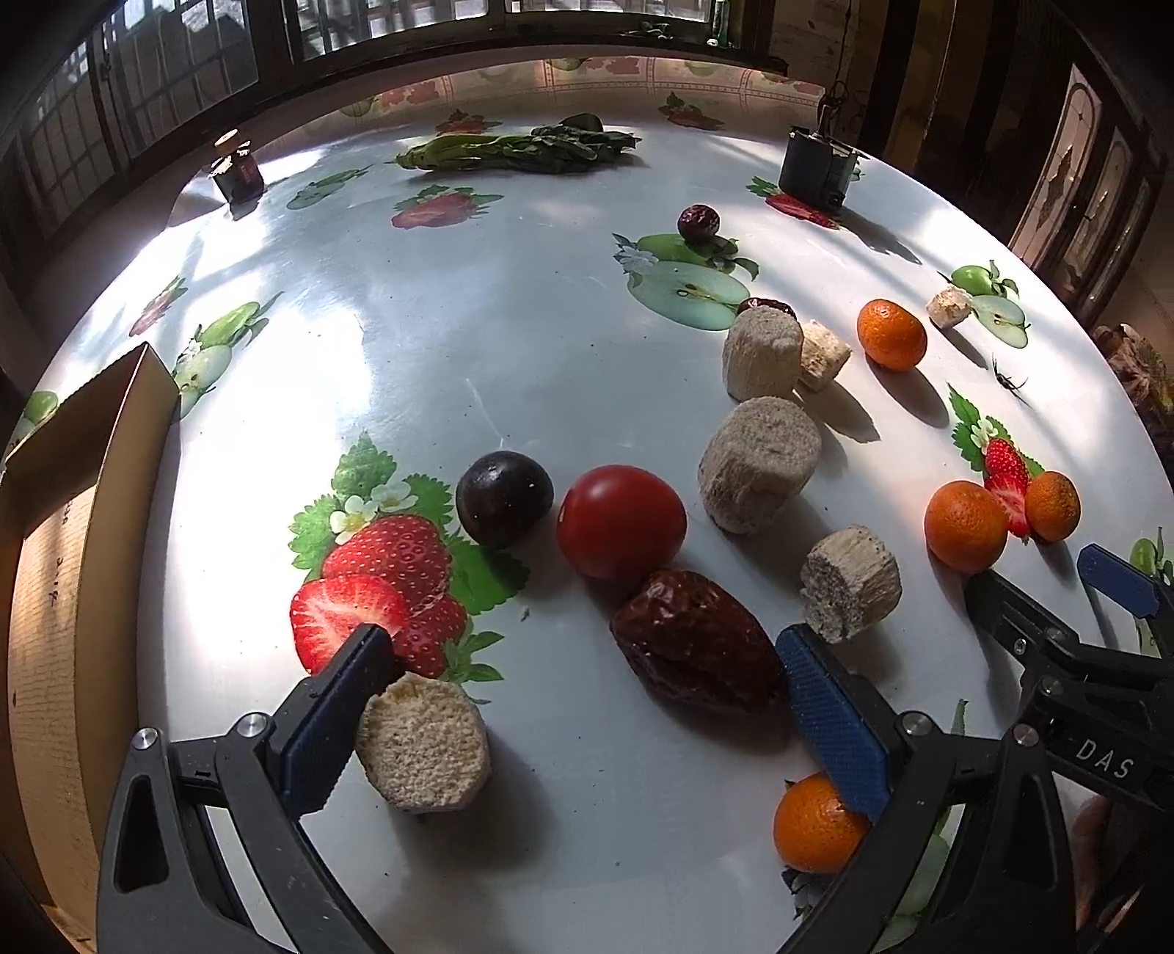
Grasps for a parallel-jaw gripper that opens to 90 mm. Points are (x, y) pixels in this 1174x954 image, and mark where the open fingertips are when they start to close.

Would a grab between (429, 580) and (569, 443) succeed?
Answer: Yes

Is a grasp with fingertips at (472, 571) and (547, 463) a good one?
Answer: Yes

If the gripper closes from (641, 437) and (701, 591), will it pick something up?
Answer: No

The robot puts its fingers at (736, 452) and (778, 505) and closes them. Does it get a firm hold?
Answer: No

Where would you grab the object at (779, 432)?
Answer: [[677, 437], [817, 525]]

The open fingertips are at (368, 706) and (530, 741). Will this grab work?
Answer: Yes

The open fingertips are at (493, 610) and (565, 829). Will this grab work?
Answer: No

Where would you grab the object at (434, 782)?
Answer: [[429, 636], [458, 847]]

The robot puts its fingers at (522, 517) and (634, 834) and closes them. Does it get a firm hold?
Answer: No

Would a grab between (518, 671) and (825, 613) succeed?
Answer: No

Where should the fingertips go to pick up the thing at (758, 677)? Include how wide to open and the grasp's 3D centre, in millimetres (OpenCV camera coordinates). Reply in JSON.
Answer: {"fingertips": [[569, 659], [735, 565]], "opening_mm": 51, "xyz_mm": [19, 30, 111]}

